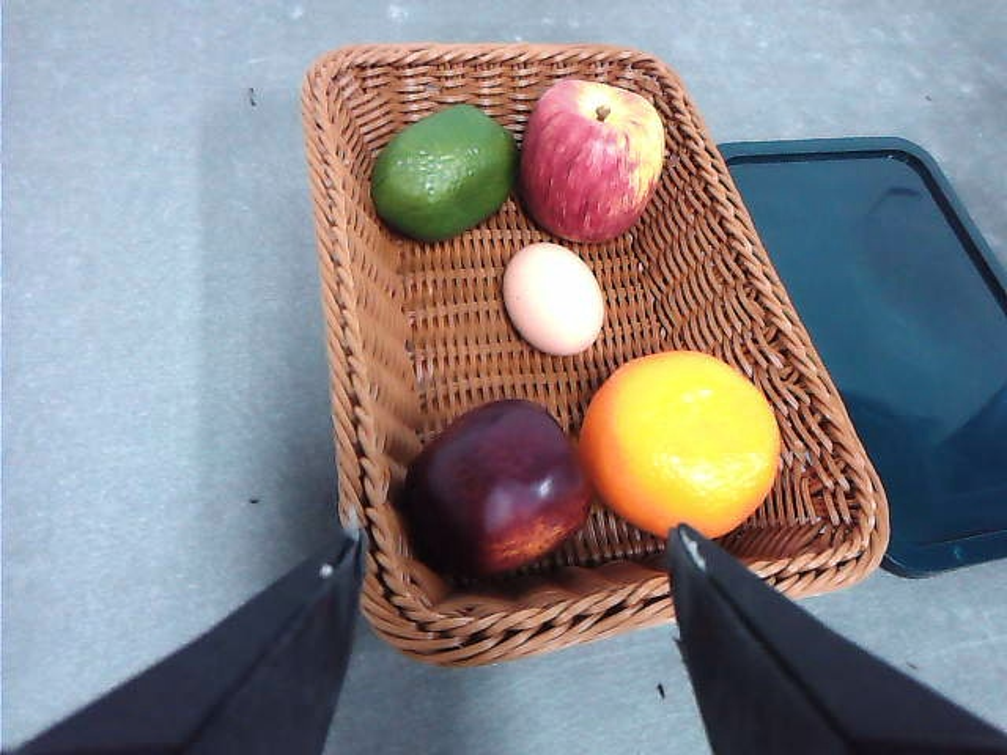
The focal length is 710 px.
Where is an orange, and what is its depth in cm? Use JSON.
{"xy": [680, 436], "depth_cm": 26.4}
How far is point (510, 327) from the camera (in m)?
0.351
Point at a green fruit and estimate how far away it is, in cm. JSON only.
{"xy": [446, 173], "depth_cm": 33.1}
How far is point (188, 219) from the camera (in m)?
0.371
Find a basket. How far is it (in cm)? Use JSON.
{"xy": [425, 346], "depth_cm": 33.6}
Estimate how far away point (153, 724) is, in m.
0.072
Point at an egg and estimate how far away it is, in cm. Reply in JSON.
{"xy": [554, 302], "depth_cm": 31.9}
